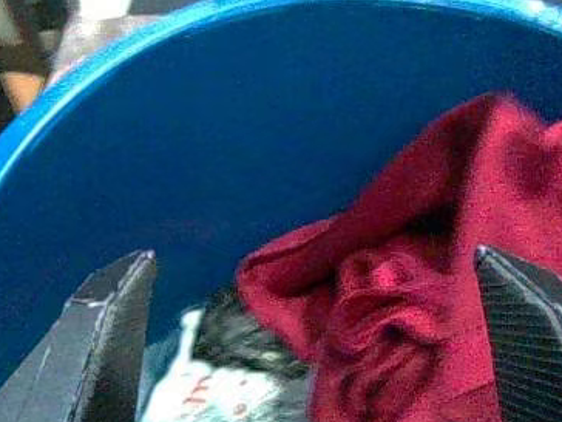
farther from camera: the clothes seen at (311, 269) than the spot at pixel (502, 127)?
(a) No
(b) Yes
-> (b)
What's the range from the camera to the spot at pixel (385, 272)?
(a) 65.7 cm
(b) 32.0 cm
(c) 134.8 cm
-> (b)
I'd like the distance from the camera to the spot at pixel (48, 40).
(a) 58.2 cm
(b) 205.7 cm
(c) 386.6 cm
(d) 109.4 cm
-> (d)
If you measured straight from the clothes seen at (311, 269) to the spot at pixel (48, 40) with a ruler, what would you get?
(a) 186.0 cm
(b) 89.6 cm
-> (b)
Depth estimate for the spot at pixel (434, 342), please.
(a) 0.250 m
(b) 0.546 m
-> (a)
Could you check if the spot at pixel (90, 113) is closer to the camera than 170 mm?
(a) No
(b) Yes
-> (a)
